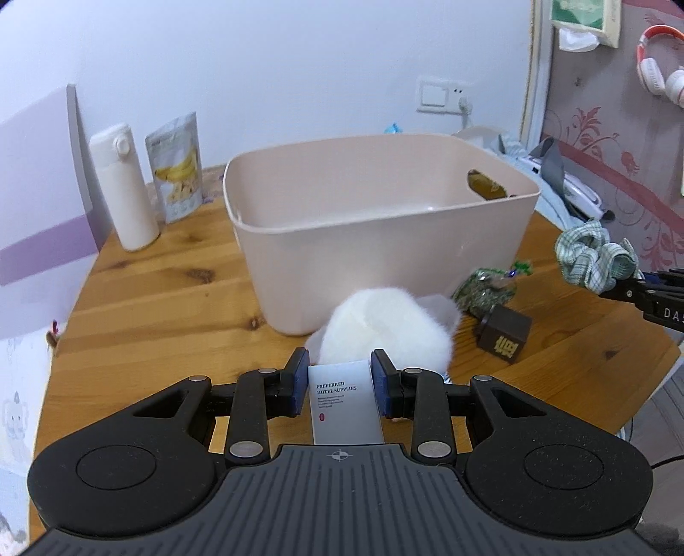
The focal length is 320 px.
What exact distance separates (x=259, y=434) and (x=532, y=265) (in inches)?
15.95

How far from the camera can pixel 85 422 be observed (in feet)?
0.65

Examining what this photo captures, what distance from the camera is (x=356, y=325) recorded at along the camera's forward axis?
22.2cm

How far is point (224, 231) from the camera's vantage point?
431mm

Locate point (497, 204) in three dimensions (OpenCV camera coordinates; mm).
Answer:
(128, -62, 233)

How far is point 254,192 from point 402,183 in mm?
203

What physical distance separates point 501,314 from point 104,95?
79.5 cm

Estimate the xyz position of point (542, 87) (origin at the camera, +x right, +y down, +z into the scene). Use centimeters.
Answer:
(60.3, -57.4, 67.6)

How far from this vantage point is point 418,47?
23.39 inches

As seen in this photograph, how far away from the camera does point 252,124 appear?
619 mm

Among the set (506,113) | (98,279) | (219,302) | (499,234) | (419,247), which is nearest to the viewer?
(419,247)

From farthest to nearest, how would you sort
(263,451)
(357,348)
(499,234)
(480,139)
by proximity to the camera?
(480,139) > (499,234) > (357,348) > (263,451)

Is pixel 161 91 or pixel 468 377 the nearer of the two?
pixel 468 377

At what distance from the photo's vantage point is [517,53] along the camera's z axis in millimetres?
639

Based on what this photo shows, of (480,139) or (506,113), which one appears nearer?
(480,139)

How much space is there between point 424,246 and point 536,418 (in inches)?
7.24

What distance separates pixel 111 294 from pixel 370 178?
0.37m

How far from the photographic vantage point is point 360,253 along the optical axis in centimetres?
22.3

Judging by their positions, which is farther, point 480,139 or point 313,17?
point 313,17

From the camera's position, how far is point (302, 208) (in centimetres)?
40.3

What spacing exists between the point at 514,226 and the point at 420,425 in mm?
257

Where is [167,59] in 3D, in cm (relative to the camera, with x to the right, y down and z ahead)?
(-35.2, -45.1, 46.2)

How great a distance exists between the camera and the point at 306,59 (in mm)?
560
